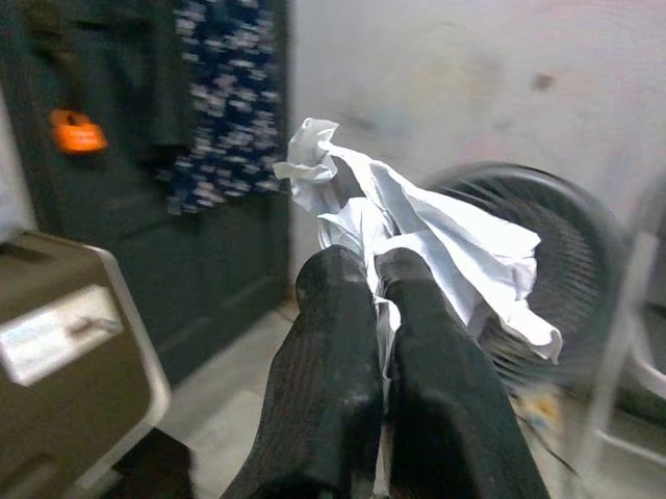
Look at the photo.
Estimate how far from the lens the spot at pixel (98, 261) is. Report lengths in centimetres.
43.3 cm.
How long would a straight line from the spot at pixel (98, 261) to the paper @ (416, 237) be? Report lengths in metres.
0.414 m.
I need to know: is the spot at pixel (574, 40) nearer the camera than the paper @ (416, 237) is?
No.
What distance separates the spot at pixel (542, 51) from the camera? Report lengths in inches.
39.9 in.
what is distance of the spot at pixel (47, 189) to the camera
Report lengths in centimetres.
79.2 cm.
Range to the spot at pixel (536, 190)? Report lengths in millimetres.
450 mm.
